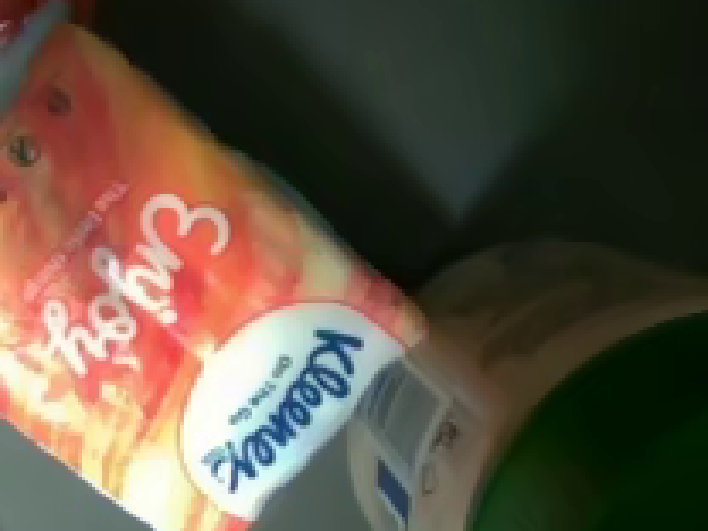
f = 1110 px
Compute the depth of the spot at (73,359) in camera coordinates. Give it in inches. Answer: 6.2
What's nearer the camera in this picture, the spot at (525,256) or the spot at (25,376)? Answer: spot at (25,376)
Is the camera closer to the spot at (447,25) than to the spot at (549,423)? Answer: No.
Between the spot at (444,338) and the spot at (525,256), what's the distance in inches? Answer: 1.0
Estimate depth: the spot at (532,83). Give it in inches. Answer: 7.5
Range to the spot at (444,338) in inches? Answer: 6.6
